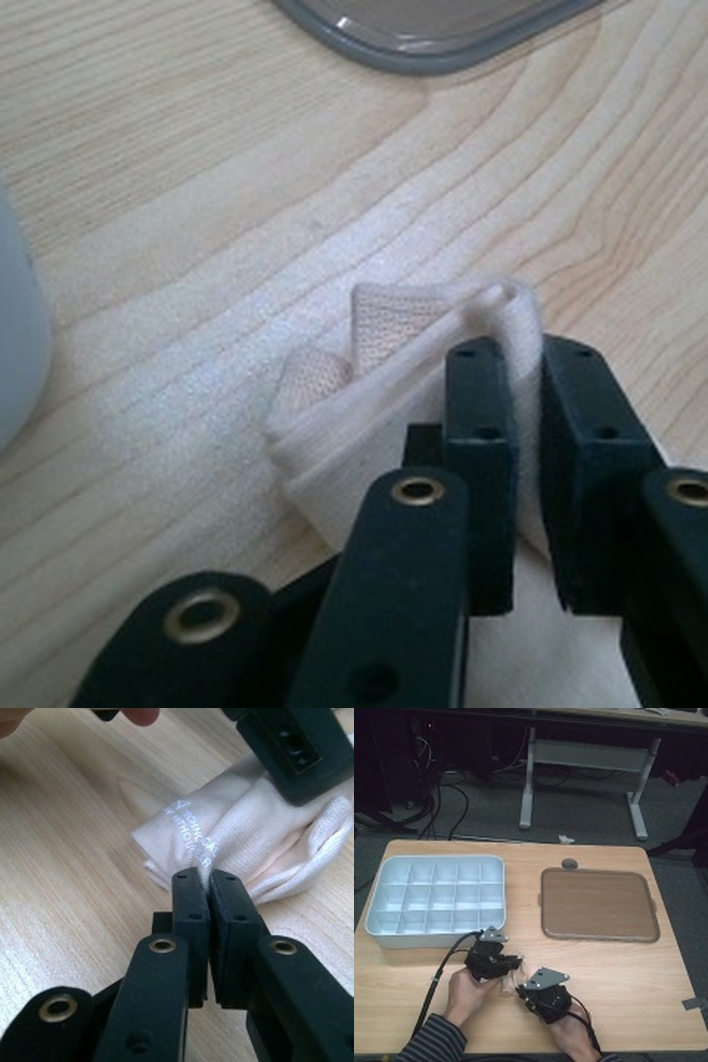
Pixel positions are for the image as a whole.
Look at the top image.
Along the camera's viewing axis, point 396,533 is 6 cm out.
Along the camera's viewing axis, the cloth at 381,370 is 10 cm out.
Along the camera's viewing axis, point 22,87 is 16 cm out.
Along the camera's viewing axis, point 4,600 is 11 cm out.
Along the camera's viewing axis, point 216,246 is 14 cm out.
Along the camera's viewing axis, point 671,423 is 14 cm out.
